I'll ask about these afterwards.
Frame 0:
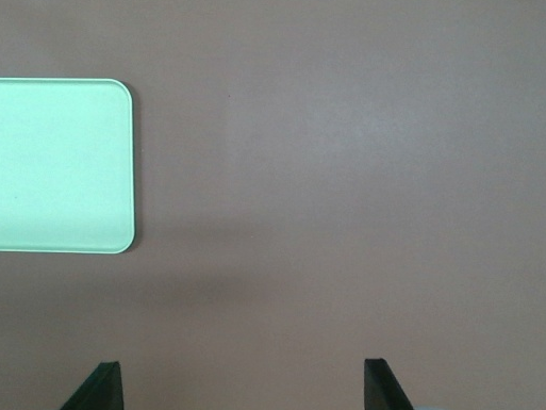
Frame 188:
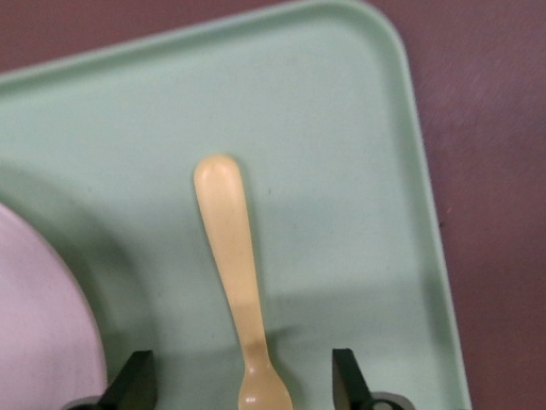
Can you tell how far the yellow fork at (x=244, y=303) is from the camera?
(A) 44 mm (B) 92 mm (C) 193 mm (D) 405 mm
(C) 193 mm
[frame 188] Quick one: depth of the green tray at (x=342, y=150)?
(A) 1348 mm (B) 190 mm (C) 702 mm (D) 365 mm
(B) 190 mm
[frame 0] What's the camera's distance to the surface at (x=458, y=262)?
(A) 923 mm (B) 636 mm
(B) 636 mm
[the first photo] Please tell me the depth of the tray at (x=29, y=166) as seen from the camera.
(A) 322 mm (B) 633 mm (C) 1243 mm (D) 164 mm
(B) 633 mm
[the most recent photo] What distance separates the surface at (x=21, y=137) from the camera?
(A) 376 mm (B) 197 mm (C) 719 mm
(B) 197 mm
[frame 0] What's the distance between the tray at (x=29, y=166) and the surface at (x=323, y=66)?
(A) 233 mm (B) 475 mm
(B) 475 mm
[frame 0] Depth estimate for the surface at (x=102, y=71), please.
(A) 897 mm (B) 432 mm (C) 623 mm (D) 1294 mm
(C) 623 mm
